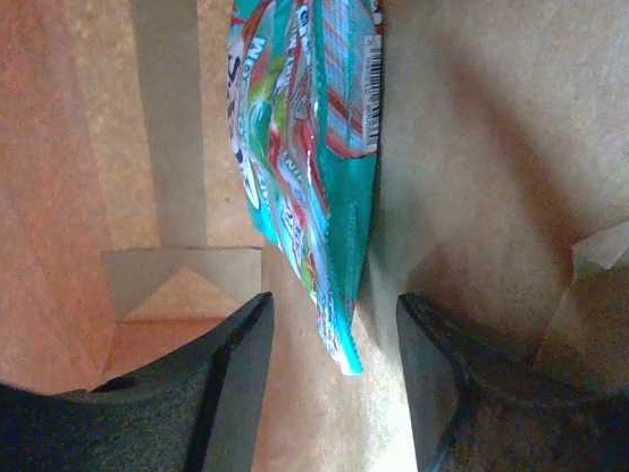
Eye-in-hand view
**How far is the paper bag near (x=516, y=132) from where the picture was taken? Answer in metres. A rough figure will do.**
0.09m.

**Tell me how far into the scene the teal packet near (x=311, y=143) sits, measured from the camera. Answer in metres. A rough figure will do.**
0.12m.

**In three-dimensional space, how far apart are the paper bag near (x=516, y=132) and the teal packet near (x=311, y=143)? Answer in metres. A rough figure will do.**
0.05m.

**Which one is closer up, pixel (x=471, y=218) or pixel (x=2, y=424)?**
Pixel (x=2, y=424).

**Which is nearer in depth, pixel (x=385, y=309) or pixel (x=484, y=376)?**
Pixel (x=484, y=376).

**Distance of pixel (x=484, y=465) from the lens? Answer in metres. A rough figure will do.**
0.06m.

